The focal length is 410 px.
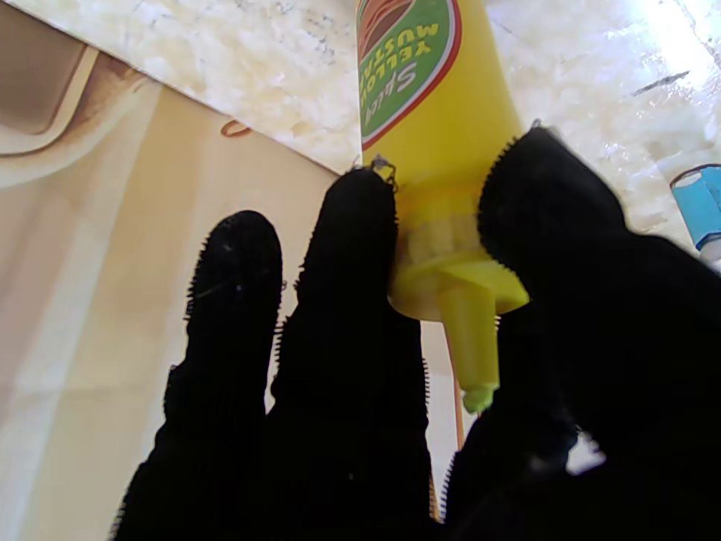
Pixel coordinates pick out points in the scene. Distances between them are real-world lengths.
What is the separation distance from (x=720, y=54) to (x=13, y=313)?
41.3 centimetres

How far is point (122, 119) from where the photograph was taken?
253 mm

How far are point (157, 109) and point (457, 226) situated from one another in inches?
9.90

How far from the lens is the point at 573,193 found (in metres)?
0.065

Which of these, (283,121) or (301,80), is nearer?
(301,80)

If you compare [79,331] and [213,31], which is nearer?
[79,331]

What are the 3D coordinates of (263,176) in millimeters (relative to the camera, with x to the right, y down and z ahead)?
(-74, -72, 323)

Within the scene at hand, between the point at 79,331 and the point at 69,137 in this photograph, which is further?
the point at 69,137

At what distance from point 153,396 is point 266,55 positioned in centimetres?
21.9

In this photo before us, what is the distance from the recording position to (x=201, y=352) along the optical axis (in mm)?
91

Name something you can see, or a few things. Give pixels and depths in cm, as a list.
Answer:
- mustard bottle (429, 113): 10.9 cm

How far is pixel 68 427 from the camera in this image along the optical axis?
0.186 m

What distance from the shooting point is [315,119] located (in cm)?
32.8

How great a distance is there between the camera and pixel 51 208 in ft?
0.683

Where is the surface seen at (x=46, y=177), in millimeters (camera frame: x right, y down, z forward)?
(-155, -46, 213)

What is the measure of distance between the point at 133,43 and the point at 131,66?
1.8 centimetres

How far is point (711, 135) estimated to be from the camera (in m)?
0.306

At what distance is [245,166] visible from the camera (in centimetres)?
31.1
